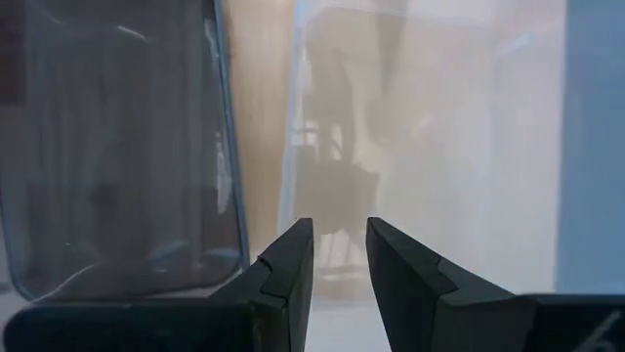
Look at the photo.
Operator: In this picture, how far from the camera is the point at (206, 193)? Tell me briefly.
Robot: Estimated at 0.179 metres.
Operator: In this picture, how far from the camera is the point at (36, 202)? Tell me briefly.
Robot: Estimated at 0.167 metres.
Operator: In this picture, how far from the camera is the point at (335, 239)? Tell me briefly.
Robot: Estimated at 0.192 metres.
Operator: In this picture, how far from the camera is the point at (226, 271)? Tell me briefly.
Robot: Estimated at 0.183 metres.
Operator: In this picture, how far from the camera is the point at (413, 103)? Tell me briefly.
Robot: Estimated at 0.195 metres.
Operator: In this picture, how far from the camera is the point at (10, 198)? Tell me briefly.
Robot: Estimated at 0.165 metres.
